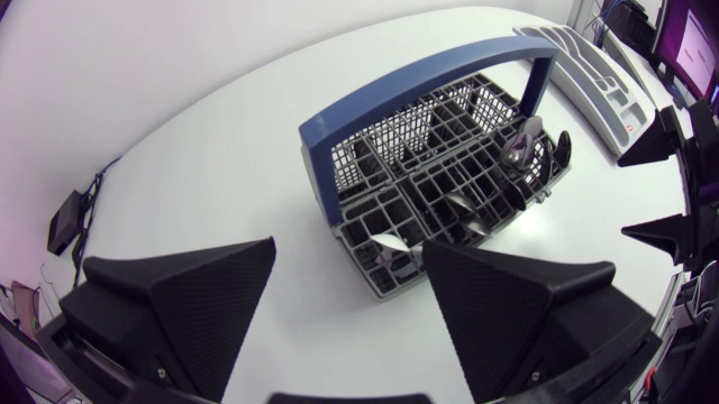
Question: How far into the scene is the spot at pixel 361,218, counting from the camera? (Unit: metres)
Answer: About 0.179 metres.

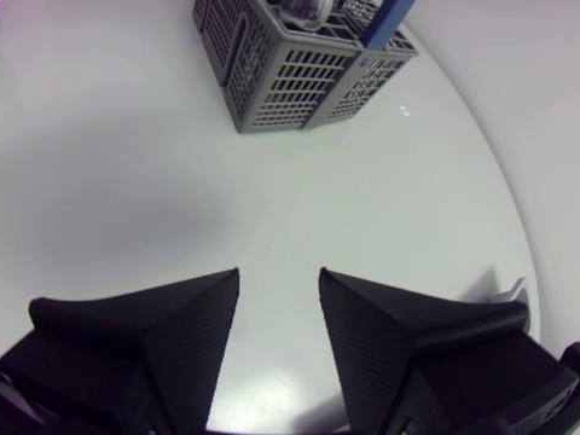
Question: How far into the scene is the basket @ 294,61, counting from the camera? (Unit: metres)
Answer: About 0.166 metres.

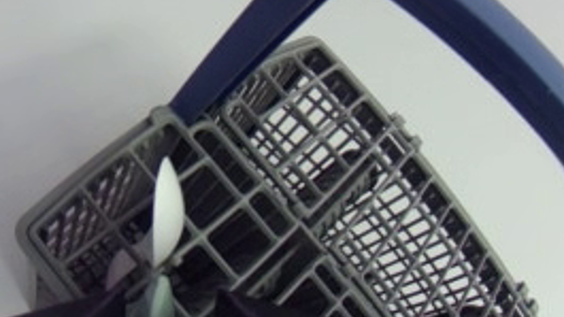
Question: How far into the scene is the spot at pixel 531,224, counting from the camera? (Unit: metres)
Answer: About 0.447 metres.

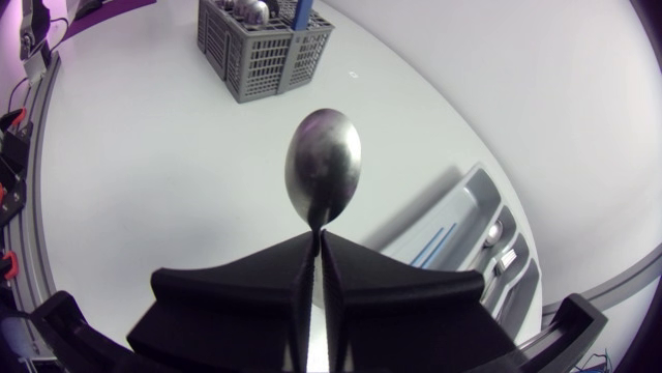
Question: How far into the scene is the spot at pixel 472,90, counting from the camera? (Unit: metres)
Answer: About 0.515 metres.

